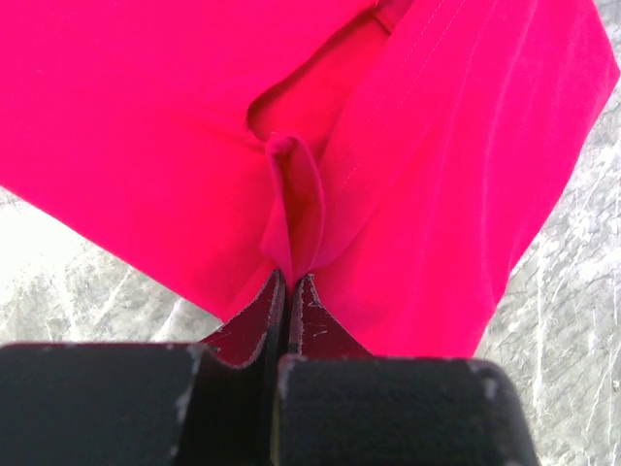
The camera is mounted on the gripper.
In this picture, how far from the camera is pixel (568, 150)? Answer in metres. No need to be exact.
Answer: 0.25 metres
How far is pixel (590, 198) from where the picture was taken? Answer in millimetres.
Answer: 272 millimetres
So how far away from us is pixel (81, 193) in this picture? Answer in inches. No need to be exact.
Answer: 7 inches
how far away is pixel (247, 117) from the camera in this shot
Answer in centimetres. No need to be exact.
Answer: 19 centimetres
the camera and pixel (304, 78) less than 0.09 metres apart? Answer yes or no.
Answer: no
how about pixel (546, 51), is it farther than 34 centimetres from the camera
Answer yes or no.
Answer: no
